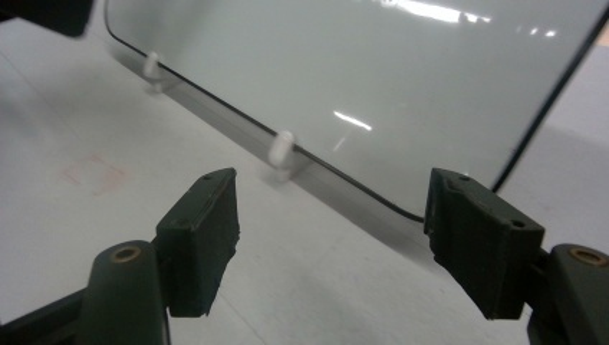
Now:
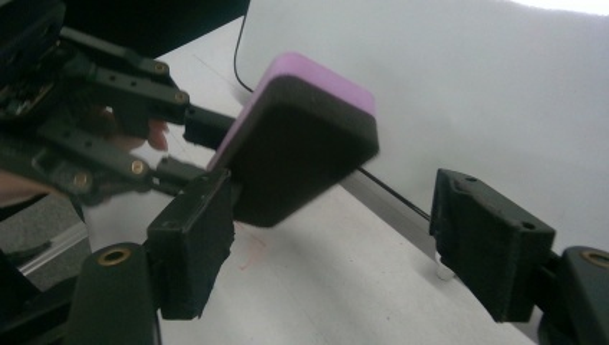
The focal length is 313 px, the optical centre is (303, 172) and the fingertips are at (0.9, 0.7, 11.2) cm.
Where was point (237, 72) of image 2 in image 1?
[109, 25]
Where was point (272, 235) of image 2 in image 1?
[131, 164]
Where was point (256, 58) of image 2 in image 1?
[130, 8]
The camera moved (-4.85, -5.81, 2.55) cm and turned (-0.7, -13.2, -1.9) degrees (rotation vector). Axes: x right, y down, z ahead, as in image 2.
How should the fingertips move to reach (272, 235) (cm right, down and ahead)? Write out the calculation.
In image 1: (131, 164)
Lens distortion: small
Corrected for the turn = (131, 164) rotated by (0.7, 13.2, 1.9) degrees = (216, 157)
Parallax in y = 157 − 235 = -78 px
Pixels from centre = 157 − 172 = -15 px
Depth = (focal length × move down − pixels from centre × move ahead) ÷ parallax = (313 × (-5.81) − (-15) × 2.55) ÷ (-78) = (-1818.53 − (-38.25)) ÷ (-78) = -1780.28 ÷ (-78) = 22.8 cm
Right of the camera = (x − centre x) × depth ÷ focal length = (272 − 303) × 22.8 ÷ 313 = -2.3 cm
Down from the camera = (y − centre y) × depth ÷ focal length = (235 − 172) × 22.8 ÷ 313 = 4.6 cm
From the fingertips = (right, down, depth) − fingertips = (-2.3, 4.6, 22.8) − (0.9, 0.7, 11.2) = (-3.2, 3.9, 11.6) cm
Between the fingers? no
